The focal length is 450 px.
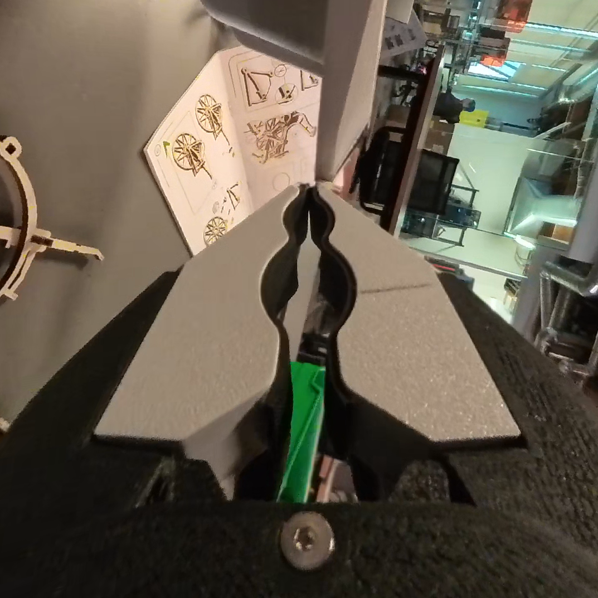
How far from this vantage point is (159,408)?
7.3cm

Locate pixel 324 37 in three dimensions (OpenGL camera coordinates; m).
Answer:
(0.008, 0.080, -0.125)

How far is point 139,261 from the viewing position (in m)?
0.259

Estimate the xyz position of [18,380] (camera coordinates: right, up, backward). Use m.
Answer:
(-0.120, -0.032, -0.204)

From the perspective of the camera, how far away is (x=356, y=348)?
0.265 ft

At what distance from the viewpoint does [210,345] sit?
8.2cm

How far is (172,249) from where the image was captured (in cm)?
28.9

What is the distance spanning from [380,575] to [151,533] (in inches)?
1.01

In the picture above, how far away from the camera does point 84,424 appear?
7.1cm

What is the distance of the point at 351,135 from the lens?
14.0 cm

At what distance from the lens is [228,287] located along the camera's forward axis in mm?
94

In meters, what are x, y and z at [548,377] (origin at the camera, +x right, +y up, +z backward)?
(0.041, -0.012, -0.075)

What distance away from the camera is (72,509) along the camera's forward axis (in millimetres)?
63
